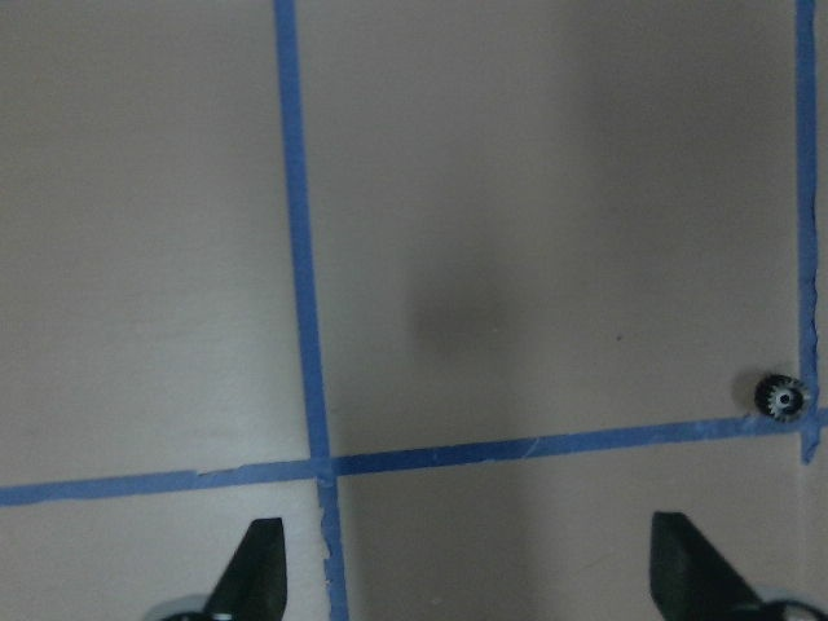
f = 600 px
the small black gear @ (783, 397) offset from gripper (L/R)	Right 17 centimetres
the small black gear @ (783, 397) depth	29 centimetres
